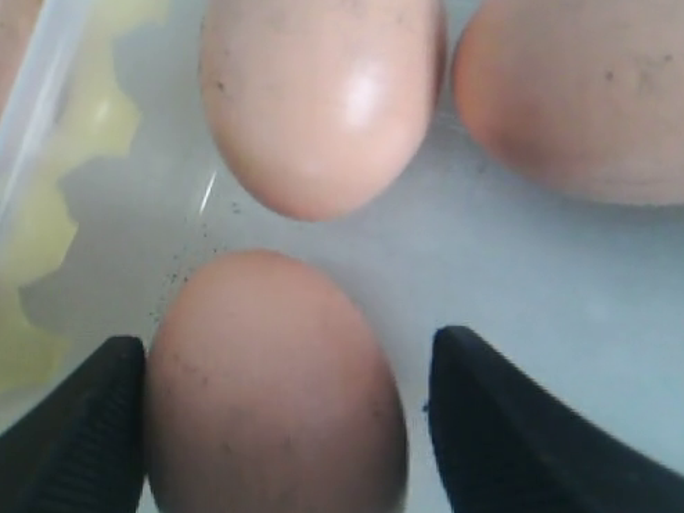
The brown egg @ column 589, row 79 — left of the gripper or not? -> Nope.
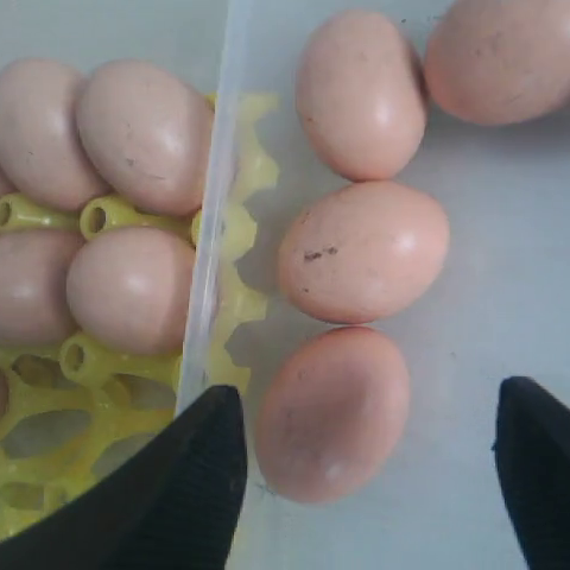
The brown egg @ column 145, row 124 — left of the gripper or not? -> Yep.
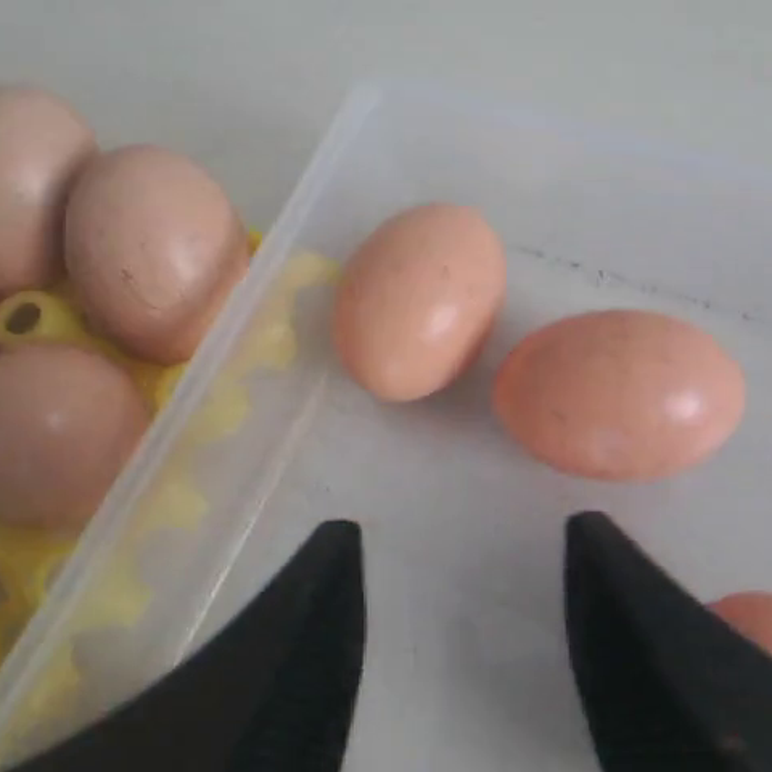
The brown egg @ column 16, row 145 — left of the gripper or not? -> Yep.
